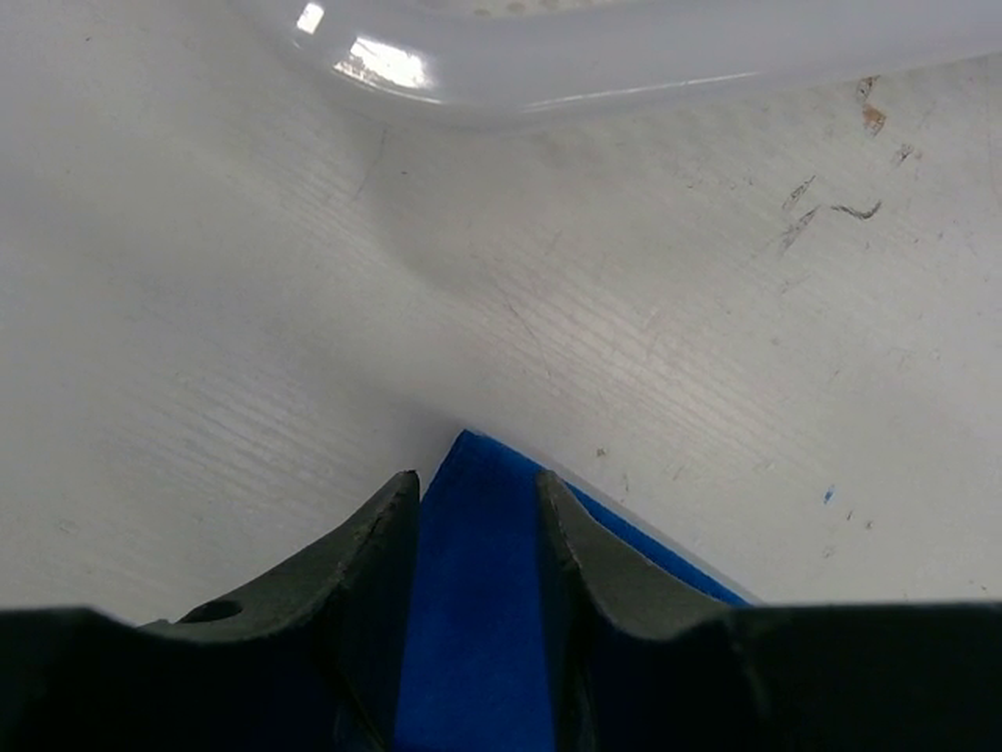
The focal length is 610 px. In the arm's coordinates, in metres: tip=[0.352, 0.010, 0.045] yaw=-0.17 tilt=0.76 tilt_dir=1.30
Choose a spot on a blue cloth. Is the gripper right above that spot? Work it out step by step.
Blue cloth: at (475, 696)
Where the gripper would land: (471, 454)
Offset right in the picture ≈ 0.001 m
Offset up in the picture ≈ -0.077 m
Picture right, in the arm's axes = (cos(yaw), sin(yaw)) = (cos(-0.17), sin(-0.17)) = (0.986, -0.169)
Picture up, in the arm's axes = (-sin(yaw), cos(yaw)) = (0.169, 0.986)
Move = offset right × picture right + offset up × picture up = 0.001 × (0.986, -0.169) + (-0.077) × (0.169, 0.986) = (-0.012, -0.076) m
Goal = tip + move = (0.352, 0.010) + (-0.012, -0.076) = (0.340, -0.066) m
Length of the move = √((-0.012)² + (-0.076)²) = 0.077 m
Lined up (within 0.02 m)? 0.077 ≥ 0.02, so no
